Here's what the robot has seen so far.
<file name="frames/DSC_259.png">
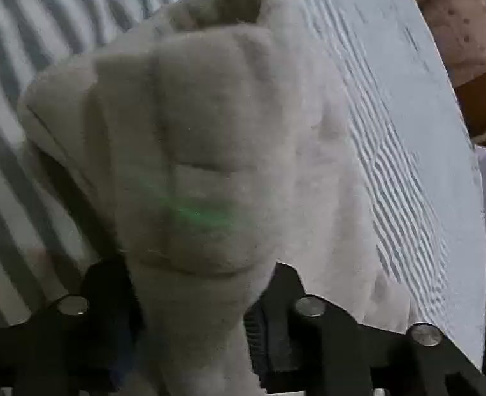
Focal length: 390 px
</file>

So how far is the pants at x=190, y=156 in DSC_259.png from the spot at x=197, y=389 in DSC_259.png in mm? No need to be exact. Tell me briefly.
63 millimetres or so.

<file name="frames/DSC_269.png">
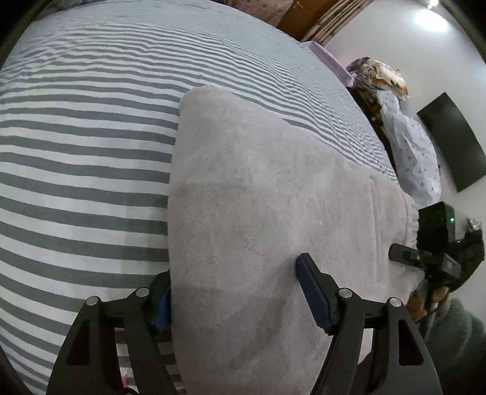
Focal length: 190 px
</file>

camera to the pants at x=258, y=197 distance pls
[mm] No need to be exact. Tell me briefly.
103 millimetres.

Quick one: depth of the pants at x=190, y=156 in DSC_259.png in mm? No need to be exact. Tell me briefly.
68 millimetres or so.

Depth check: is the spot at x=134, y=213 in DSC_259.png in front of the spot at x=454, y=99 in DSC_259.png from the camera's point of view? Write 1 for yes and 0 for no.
1

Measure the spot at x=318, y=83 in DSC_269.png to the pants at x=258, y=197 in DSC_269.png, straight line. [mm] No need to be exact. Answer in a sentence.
The distance is about 526 millimetres.

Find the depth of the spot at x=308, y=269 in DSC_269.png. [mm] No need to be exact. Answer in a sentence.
I'd estimate 90 millimetres.

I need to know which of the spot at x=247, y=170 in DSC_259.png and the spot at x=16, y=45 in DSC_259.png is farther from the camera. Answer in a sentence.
That would be the spot at x=16, y=45 in DSC_259.png.

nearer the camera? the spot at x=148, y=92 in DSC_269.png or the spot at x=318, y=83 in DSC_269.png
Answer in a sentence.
The spot at x=148, y=92 in DSC_269.png is in front.

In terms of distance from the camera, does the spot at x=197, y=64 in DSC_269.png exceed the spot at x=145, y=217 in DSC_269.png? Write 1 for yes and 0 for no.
1

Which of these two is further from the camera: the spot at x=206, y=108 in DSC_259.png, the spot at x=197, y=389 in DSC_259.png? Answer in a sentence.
The spot at x=197, y=389 in DSC_259.png is further away.

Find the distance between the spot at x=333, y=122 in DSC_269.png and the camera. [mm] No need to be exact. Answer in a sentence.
The depth is 321 millimetres.

